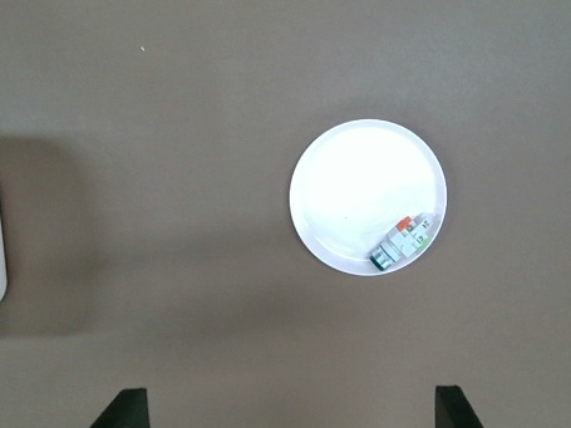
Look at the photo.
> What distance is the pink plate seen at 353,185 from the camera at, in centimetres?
Maybe 57.7 cm.
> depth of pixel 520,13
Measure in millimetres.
Depth: 535 mm.
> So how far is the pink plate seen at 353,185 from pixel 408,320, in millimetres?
Roughly 185 mm in a straight line.
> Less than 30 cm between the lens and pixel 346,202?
no
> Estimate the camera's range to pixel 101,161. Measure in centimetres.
It's roughly 61.2 cm from the lens.
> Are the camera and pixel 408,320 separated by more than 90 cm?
no
